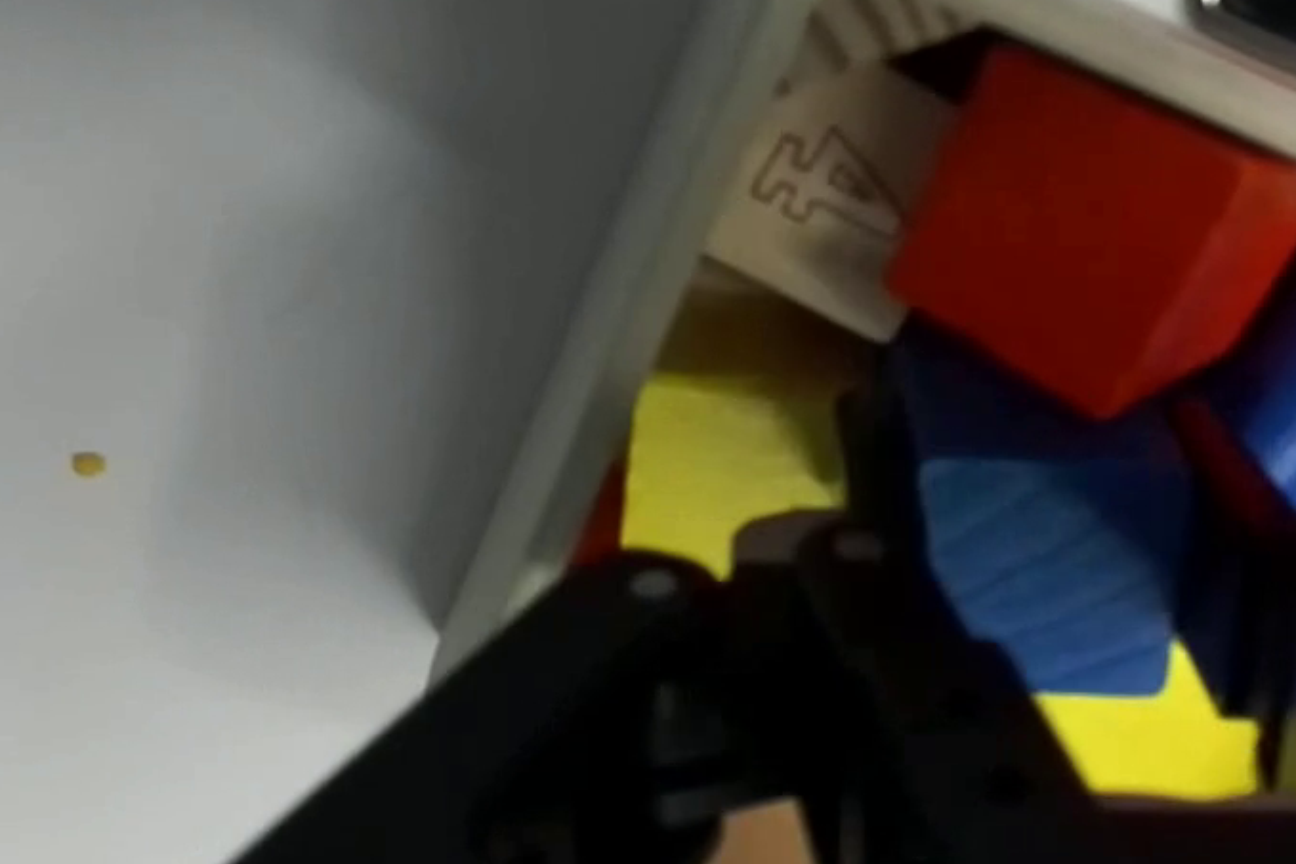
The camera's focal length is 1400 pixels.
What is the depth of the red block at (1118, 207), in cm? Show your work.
Real size: about 3.1 cm
Edge pixels: (1036, 388), (1165, 107)
Size in pixels = sqrt((1165 - 1036)^2 + (388 - 107)^2) = 309 px
Distance from the camera = focal length * real size / size in pixels = 1400 * 3.1 / 309 = 14.0 cm
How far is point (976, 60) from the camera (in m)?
0.159
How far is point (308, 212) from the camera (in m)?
0.195
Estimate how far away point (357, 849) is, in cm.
8.9
